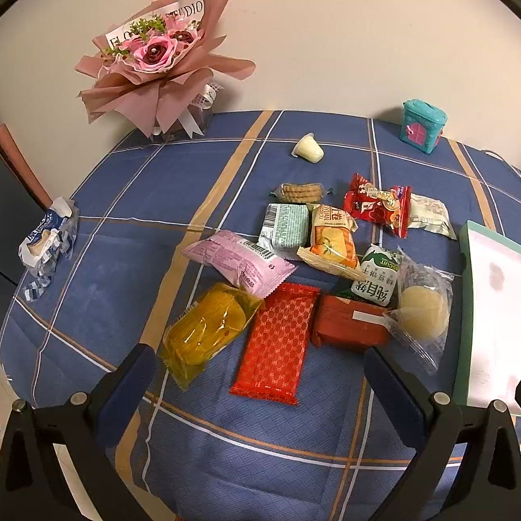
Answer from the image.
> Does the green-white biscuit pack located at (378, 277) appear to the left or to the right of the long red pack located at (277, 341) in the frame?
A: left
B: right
B
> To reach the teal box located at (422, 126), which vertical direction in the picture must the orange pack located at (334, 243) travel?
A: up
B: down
A
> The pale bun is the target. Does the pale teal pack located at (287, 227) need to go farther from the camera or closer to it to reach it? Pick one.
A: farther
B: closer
B
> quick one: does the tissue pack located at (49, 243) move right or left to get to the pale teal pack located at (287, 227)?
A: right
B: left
A
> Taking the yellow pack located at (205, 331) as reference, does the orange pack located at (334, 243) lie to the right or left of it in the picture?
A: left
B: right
B
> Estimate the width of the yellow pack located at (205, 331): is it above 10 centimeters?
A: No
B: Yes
A
